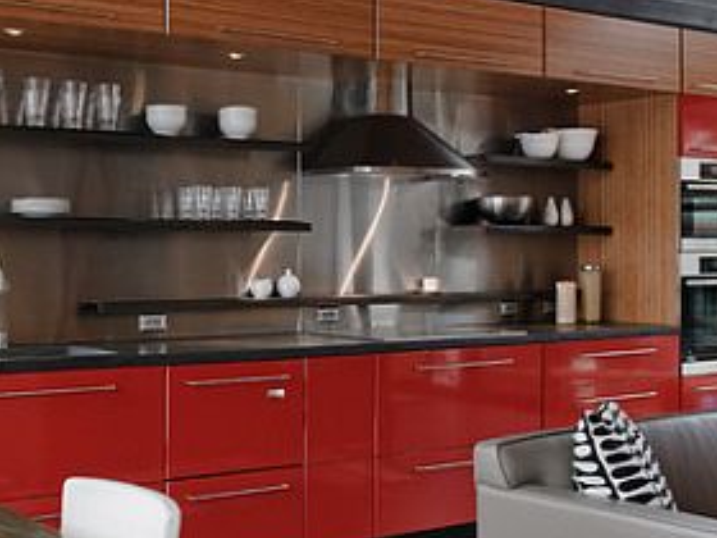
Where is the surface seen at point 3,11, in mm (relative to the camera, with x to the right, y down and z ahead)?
(-1118, -812, 3825)

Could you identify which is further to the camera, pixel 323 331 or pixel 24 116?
pixel 323 331

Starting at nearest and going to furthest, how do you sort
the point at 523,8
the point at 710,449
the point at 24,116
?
1. the point at 710,449
2. the point at 24,116
3. the point at 523,8

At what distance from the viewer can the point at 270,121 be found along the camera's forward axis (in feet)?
16.9

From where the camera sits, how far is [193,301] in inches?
194

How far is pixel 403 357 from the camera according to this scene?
4.74 metres

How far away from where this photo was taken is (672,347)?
19.1 feet

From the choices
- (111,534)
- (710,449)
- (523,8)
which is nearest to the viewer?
(111,534)

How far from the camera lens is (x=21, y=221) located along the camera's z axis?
14.1 feet

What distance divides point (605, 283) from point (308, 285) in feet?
5.59

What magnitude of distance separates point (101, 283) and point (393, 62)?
1.44m

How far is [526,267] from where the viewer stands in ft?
20.2

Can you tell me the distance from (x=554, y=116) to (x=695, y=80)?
685 millimetres

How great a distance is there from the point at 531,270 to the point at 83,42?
273cm

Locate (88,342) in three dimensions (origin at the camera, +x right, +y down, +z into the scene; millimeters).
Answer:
(-1027, 278, 4640)

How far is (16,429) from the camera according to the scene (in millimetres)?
3806

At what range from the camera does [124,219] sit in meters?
4.68

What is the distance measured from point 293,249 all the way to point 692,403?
2097 millimetres

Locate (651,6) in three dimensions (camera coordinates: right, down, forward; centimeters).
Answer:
(137, -123, 590)

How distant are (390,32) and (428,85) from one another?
32.8 inches

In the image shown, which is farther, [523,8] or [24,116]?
[523,8]

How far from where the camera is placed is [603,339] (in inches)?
217

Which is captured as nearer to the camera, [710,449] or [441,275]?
[710,449]
